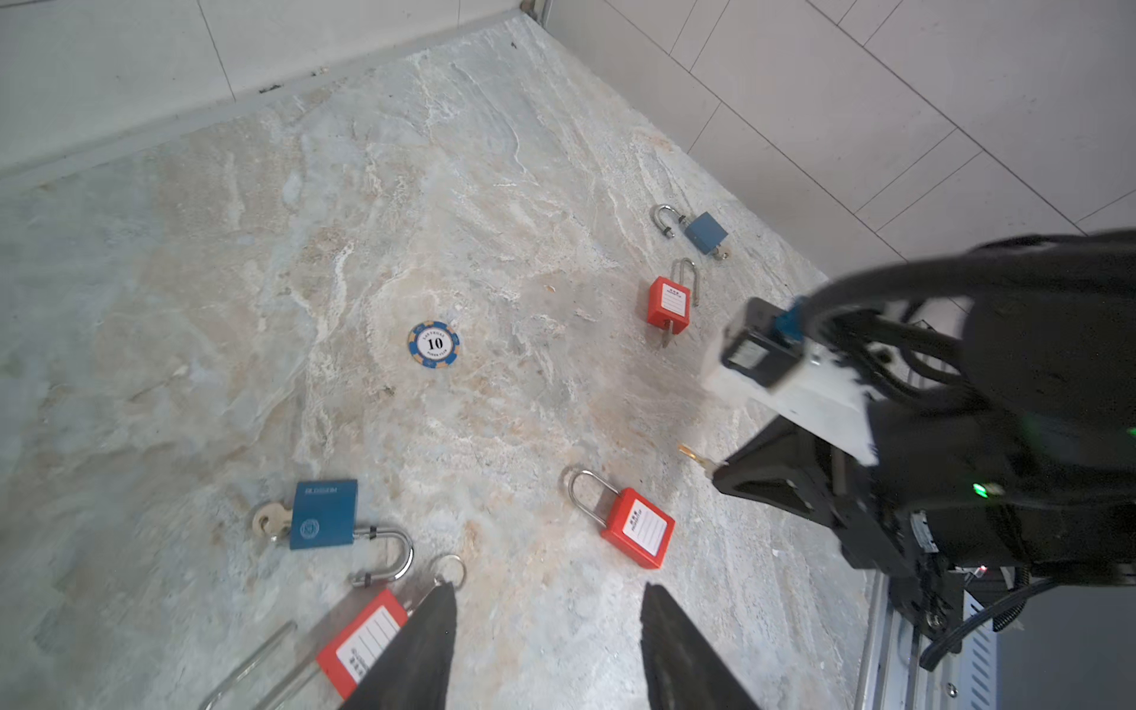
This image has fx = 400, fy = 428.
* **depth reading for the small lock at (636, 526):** 11.8 inches.
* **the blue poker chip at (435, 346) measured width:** 1.6 inches.
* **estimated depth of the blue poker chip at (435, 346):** 12.8 inches.
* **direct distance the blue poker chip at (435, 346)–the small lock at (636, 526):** 8.1 inches.
